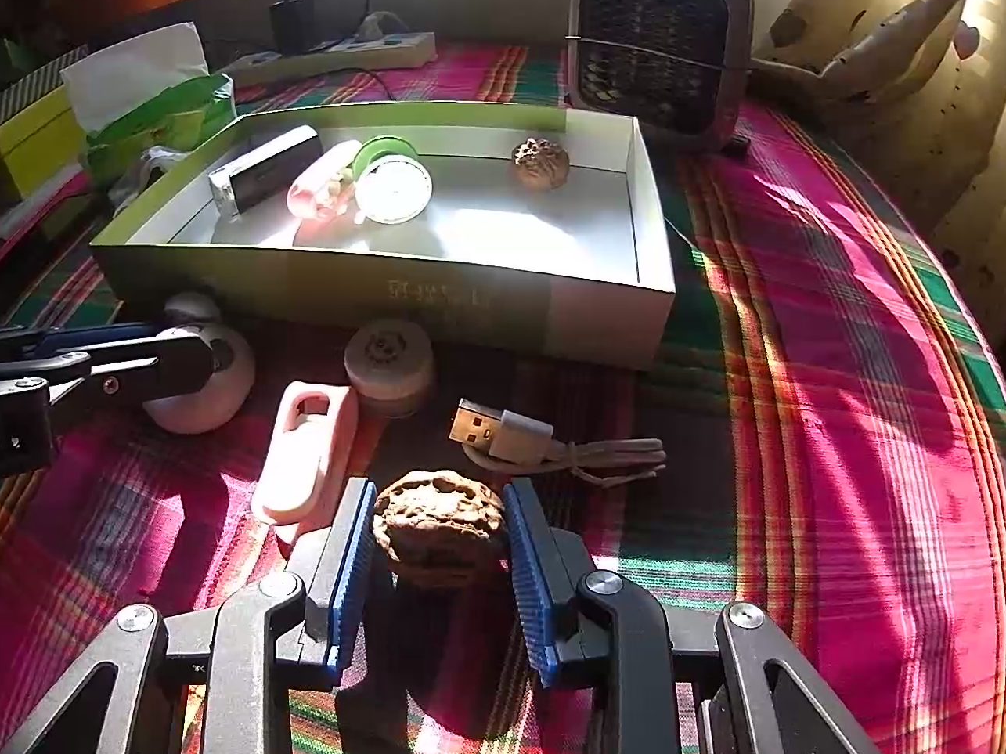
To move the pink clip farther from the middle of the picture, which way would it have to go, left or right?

left

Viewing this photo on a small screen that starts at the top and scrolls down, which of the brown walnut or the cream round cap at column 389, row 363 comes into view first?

the cream round cap

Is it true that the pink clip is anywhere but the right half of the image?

yes

